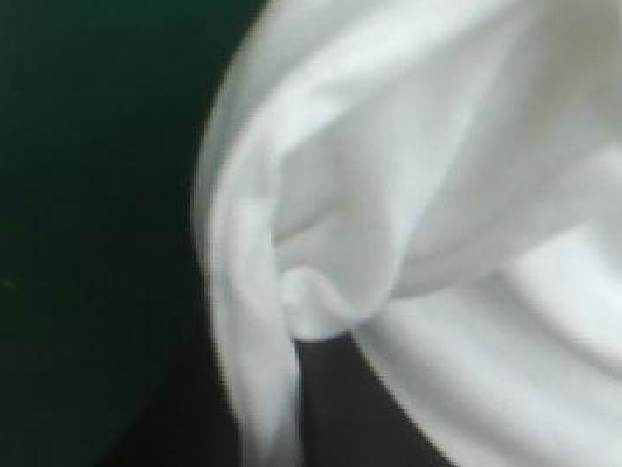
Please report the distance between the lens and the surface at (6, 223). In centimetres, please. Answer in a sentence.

Seen from the camera, the surface at (6, 223) lies at a depth of 12.3 cm.

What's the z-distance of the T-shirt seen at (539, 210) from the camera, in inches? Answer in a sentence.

The z-distance from the camera to the T-shirt seen at (539, 210) is 5.0 in.

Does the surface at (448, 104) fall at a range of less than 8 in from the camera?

yes

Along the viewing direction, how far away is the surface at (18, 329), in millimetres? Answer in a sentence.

Looking through the camera, the surface at (18, 329) is about 131 mm away.

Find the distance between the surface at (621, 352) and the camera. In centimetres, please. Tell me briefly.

The surface at (621, 352) is at a depth of 13.9 cm.

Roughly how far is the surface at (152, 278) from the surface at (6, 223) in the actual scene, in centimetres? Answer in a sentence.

In the real scene, the surface at (152, 278) and the surface at (6, 223) are separated by 2.3 cm, point to point.

